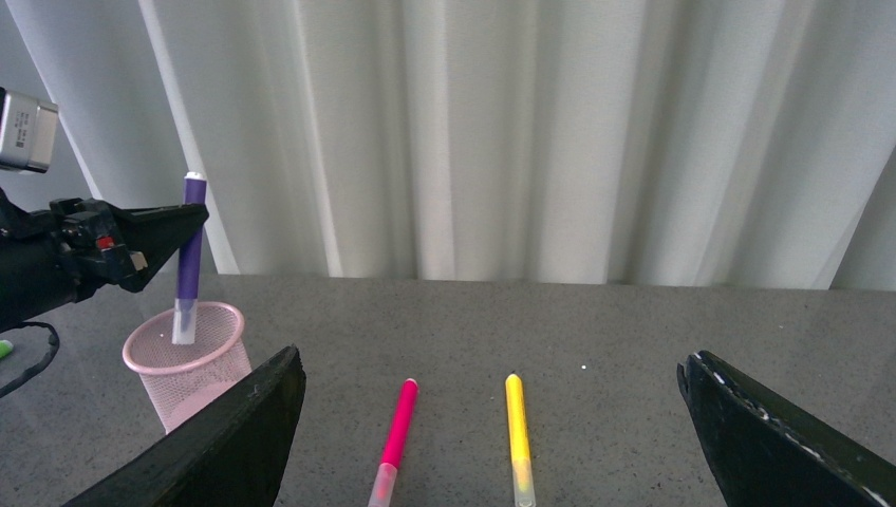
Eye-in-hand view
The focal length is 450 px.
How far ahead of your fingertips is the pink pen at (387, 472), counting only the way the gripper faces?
15 cm or so.
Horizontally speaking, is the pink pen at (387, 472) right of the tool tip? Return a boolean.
False
